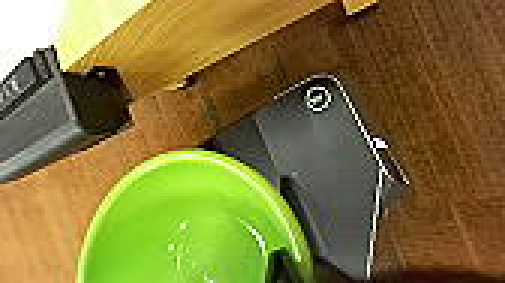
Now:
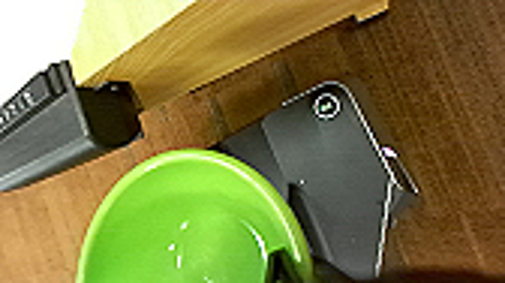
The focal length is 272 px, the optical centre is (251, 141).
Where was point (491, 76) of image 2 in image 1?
[478, 67]
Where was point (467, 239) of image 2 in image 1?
[457, 227]
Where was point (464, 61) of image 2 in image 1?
[452, 52]
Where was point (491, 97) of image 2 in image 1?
[479, 88]
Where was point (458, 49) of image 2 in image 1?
[446, 40]
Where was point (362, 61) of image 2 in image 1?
[352, 55]
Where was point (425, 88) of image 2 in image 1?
[414, 80]
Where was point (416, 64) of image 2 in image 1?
[405, 56]
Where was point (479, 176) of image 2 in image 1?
[468, 166]
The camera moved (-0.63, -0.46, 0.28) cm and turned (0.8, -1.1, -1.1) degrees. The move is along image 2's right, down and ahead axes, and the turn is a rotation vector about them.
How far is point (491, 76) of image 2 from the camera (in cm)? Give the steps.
Match in image 1: (478, 67)
Lens distortion: small
Corrected for the turn = (478, 67) rotated by (-0.8, 1.1, 1.1) degrees = (488, 74)
Shift in x = 488 − 491 = -3 px, too small to triangulate
Estimated depth ≈ 67.2 cm
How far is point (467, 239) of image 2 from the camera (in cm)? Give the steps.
Match in image 1: (457, 227)
Lens distortion: small
Corrected for the turn = (457, 227) rotated by (-0.8, 1.1, 1.1) degrees = (465, 237)
Shift in x = 465 − 467 = -2 px, too small to triangulate
Estimated depth ≈ 73.6 cm
